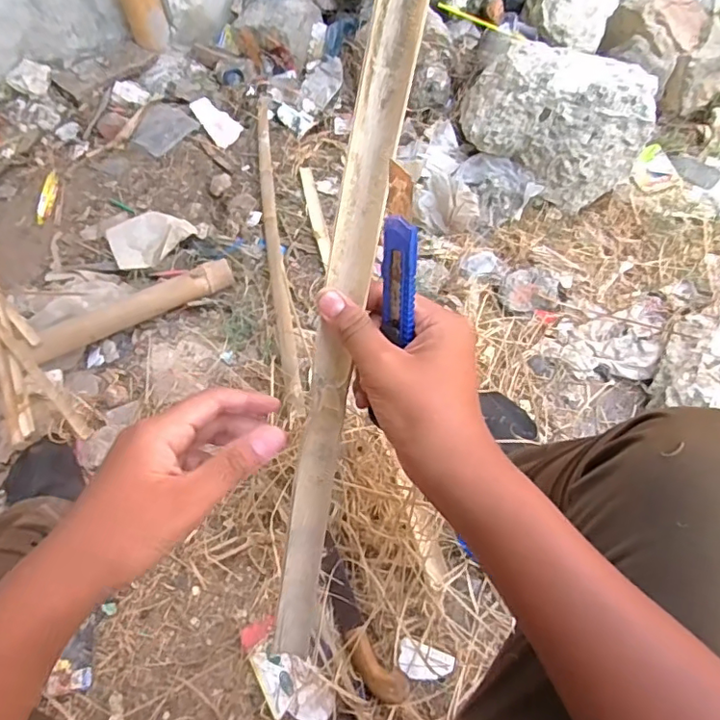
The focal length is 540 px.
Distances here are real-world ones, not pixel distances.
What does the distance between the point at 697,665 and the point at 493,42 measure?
1.23 meters

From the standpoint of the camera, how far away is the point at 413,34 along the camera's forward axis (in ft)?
1.01

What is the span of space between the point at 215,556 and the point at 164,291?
44.8 cm

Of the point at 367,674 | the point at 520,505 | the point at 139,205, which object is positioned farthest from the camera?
the point at 139,205

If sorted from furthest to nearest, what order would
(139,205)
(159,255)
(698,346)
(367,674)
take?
(139,205) → (159,255) → (698,346) → (367,674)

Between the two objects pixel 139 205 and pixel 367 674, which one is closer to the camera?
pixel 367 674

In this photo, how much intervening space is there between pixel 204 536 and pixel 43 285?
556 millimetres

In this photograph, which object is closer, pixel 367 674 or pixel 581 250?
pixel 367 674

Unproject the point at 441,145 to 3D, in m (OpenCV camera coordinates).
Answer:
(0.169, -0.444, 1.115)

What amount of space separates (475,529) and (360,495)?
450 mm

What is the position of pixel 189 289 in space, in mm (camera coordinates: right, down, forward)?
(-290, -120, 913)

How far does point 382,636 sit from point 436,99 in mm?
993

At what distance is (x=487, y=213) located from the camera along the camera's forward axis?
1015 millimetres

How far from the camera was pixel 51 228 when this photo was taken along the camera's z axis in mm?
1044

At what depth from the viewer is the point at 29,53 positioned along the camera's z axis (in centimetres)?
118.3

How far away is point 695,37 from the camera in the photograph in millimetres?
1056

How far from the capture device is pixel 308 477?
0.37 m

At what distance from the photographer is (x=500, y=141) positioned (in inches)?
39.78

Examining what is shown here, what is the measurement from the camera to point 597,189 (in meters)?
1.01

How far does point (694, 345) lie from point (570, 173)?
1.223 ft

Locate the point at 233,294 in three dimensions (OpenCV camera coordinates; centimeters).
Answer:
(-22.1, -11.5, 93.9)

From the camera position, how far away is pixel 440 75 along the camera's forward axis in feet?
3.56

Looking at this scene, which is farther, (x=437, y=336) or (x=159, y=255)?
(x=159, y=255)
